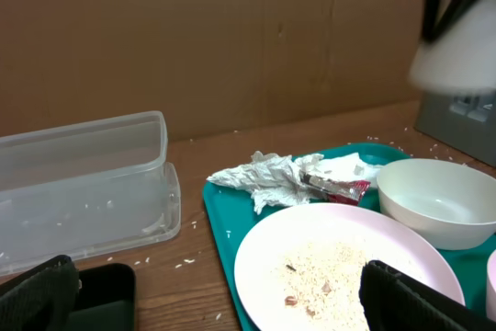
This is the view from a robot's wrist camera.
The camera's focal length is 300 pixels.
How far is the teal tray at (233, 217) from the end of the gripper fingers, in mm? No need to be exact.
284
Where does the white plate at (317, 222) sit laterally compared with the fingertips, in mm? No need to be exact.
108 to the right
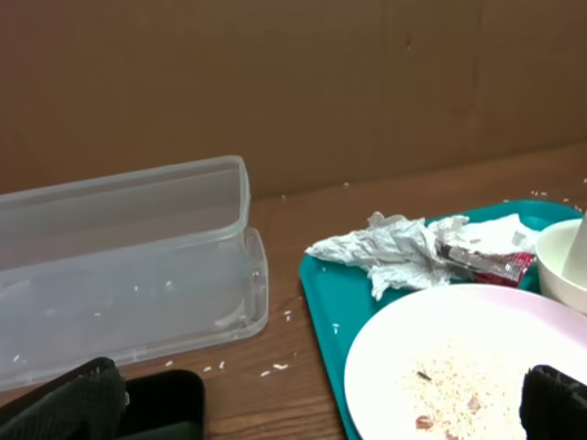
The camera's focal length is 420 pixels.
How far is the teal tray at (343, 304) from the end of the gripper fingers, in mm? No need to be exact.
285
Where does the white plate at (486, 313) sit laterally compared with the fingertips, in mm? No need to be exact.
128 to the right
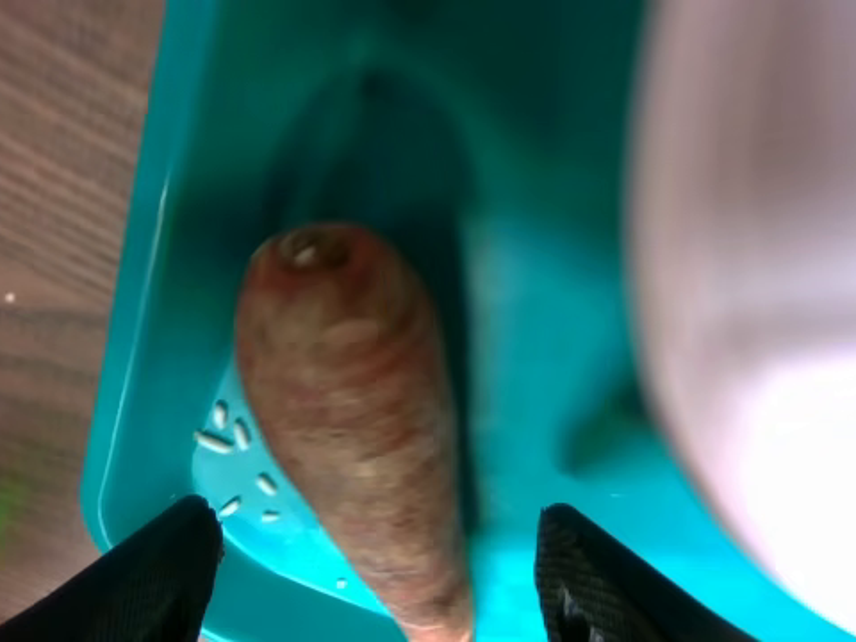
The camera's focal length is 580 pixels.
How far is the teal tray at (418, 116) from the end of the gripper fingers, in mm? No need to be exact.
64
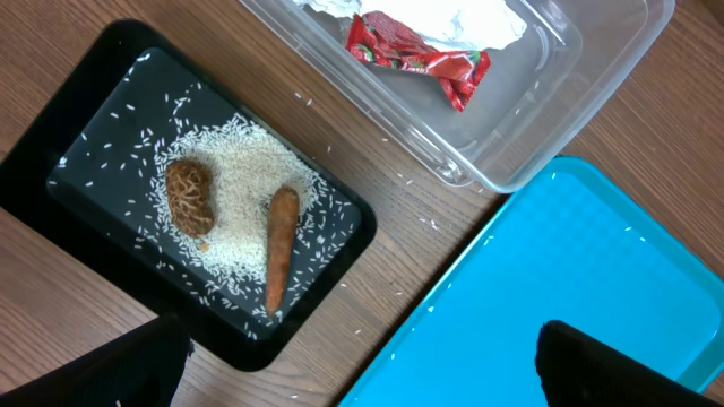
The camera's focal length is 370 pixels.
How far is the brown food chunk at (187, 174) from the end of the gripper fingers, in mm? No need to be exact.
266
